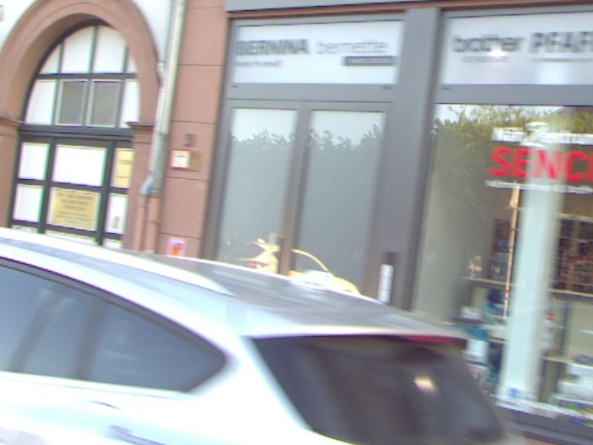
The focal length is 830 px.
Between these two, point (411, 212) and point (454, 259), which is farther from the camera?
point (454, 259)

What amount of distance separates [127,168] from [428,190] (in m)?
3.98

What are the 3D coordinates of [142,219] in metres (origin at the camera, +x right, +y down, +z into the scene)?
(-1.53, -0.02, 8.78)

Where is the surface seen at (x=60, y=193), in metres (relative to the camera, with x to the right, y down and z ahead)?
(-2.70, -0.30, 10.22)

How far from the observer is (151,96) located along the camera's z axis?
9.05 meters

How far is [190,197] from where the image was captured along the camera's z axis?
28.1ft

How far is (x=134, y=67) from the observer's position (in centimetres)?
963

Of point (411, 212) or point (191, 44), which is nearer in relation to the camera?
point (411, 212)

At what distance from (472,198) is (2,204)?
19.1 feet

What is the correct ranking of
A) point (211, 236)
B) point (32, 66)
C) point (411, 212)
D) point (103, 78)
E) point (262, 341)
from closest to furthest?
point (262, 341) < point (411, 212) < point (211, 236) < point (103, 78) < point (32, 66)

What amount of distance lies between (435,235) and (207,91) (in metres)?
2.70

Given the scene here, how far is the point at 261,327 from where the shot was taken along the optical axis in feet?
8.03

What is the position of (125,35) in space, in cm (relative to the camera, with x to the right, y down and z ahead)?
(-179, -191, 943)

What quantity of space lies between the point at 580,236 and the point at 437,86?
3.17 metres

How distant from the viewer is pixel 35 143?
34.6 ft

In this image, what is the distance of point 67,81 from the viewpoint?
10.4 meters

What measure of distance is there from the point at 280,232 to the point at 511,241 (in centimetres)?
281

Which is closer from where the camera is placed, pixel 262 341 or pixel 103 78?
pixel 262 341

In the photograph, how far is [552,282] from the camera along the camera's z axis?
6521 millimetres

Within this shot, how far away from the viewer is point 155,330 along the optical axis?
256 centimetres

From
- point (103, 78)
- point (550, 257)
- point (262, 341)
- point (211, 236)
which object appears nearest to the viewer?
point (262, 341)

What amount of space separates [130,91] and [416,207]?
413 cm

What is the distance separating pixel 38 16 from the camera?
10.4 metres
